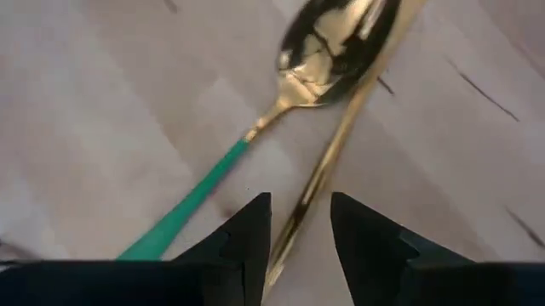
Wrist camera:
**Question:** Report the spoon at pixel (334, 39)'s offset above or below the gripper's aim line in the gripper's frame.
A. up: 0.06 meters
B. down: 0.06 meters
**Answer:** A

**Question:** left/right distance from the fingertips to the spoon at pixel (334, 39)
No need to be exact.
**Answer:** Right: 0.02 meters.

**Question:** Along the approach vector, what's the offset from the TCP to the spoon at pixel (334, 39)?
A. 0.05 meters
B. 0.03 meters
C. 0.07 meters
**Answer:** A

